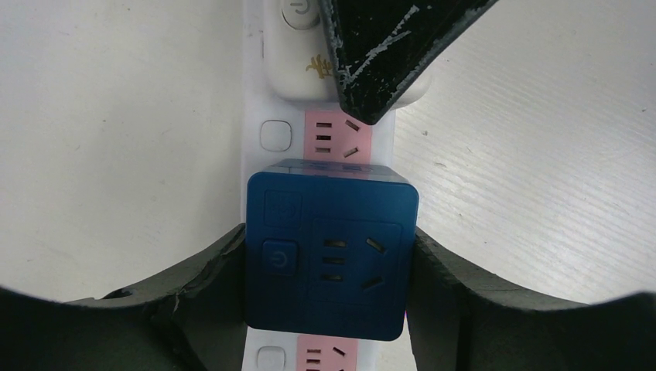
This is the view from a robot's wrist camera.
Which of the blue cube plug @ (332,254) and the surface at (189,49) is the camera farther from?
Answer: The surface at (189,49) is farther.
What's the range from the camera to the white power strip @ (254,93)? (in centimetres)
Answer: The camera is 16.6 centimetres from the white power strip @ (254,93).
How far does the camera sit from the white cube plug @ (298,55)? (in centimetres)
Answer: Looks like 10.9 centimetres.
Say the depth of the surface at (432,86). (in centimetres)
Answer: The depth is 18.9 centimetres.
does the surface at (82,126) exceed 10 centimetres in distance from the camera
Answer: yep
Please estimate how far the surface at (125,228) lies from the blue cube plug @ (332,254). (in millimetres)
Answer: About 155 millimetres, straight-line.
